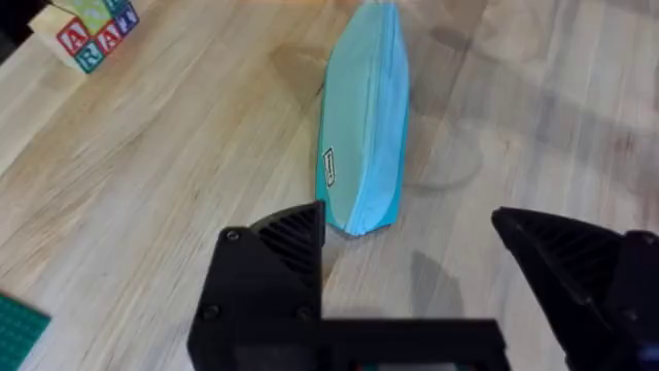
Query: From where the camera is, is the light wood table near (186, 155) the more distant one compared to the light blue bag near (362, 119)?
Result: yes
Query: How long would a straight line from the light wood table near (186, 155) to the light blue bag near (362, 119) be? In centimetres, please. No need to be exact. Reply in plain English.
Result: ~19 centimeters
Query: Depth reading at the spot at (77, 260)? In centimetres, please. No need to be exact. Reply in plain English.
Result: Its depth is about 32 centimeters.
